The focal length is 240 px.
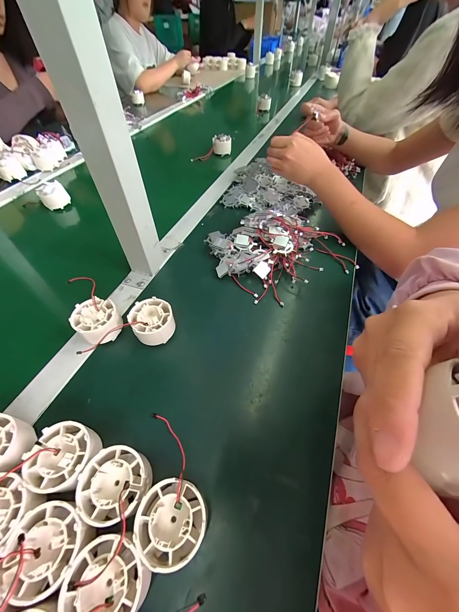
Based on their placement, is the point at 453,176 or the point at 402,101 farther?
the point at 402,101

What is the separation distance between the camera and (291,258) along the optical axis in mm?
385

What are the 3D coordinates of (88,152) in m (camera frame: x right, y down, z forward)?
(-0.151, -0.164, 0.259)

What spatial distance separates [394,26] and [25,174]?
1.924m

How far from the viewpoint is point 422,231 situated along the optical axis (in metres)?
0.374

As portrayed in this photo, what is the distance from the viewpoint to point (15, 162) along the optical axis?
60.9cm

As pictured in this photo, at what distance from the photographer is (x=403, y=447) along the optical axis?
3.25 inches

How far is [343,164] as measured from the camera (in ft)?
1.955

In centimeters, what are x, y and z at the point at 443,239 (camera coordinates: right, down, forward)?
(32.5, -10.1, 36.9)

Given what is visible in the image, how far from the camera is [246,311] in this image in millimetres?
355

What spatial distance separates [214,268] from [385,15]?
81.2cm

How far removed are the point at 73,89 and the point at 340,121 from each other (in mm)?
549

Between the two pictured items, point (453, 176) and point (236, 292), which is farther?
point (453, 176)

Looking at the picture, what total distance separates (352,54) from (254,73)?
1.187 metres

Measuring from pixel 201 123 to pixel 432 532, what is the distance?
1.891 meters

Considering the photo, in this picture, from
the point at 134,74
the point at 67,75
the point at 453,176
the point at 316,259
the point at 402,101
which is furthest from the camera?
the point at 134,74

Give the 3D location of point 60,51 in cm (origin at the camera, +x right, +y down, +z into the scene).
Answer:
(-13.7, -20.7, 19.7)

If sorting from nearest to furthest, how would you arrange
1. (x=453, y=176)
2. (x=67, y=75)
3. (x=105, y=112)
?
(x=67, y=75), (x=105, y=112), (x=453, y=176)

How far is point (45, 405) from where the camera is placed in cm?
26.7

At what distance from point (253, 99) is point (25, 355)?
2022 millimetres

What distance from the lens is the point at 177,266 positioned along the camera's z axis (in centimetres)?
40.1

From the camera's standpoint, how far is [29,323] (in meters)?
0.607

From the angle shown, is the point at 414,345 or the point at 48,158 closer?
the point at 414,345
